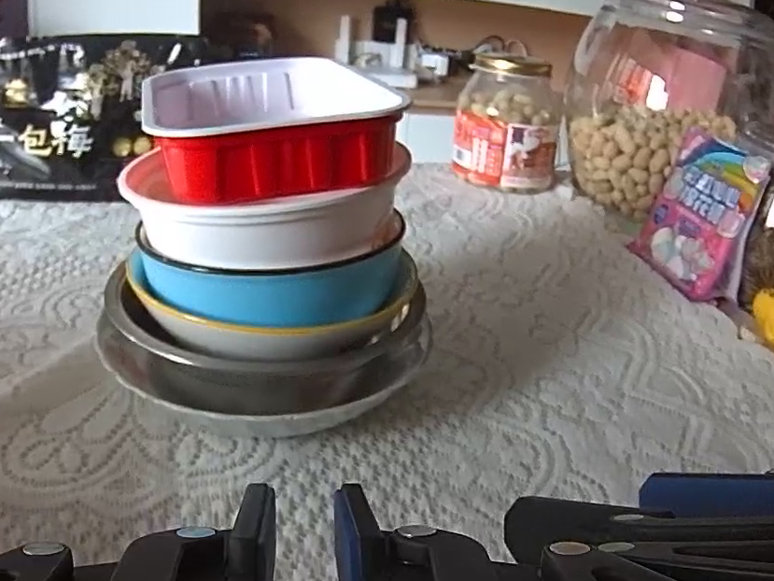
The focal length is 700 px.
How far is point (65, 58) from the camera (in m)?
0.599
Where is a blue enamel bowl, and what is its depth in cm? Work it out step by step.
Location: (345, 290)
Edges: (143, 281), (398, 267)
Size in pixels = √((398 − 143)² + (281 − 267)²) = 255 px
Actual size ≈ 12.7 cm
Depth = focal length × actual size / size in pixels = 700 × 12.7 / 255 = 34.9 cm
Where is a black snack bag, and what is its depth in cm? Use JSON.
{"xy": [55, 101], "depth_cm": 61.3}
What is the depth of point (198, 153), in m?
0.276
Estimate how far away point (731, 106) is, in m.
0.599
